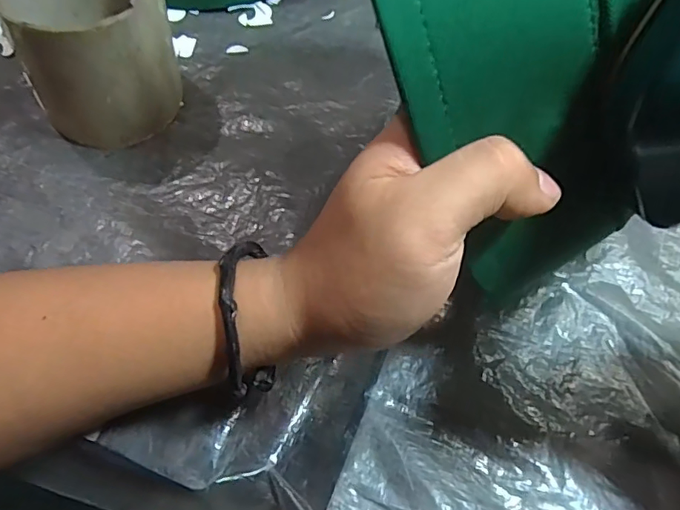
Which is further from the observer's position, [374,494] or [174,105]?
[174,105]

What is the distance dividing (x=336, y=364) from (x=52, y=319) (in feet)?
0.46

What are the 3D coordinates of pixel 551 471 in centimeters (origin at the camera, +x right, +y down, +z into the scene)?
(9.8, 10.1, 24.3)

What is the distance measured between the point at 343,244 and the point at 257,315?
0.150 ft

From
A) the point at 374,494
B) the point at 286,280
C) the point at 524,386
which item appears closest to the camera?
the point at 286,280

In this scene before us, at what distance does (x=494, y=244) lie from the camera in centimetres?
18.9

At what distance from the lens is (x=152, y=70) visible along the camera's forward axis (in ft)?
0.99

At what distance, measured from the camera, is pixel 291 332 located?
181 millimetres

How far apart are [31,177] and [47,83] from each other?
0.06m

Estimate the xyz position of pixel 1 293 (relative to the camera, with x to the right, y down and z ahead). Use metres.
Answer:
(-0.130, 0.015, 0.192)

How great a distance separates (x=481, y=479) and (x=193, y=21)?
363 millimetres

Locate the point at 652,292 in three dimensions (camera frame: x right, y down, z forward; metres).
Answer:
(0.172, 0.021, 0.296)

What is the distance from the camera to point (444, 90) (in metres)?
0.15

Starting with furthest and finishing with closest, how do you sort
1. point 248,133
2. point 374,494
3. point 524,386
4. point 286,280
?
point 248,133
point 524,386
point 374,494
point 286,280

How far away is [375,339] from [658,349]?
19.1 centimetres

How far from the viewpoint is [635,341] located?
28.1 cm

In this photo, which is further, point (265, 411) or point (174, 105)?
point (174, 105)

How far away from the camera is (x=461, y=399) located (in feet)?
0.84

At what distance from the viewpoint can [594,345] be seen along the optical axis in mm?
281

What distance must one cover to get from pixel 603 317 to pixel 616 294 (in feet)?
0.05

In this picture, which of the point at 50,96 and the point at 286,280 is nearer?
the point at 286,280

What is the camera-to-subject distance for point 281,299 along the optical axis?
7.19 inches

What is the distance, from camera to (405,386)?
25.9cm
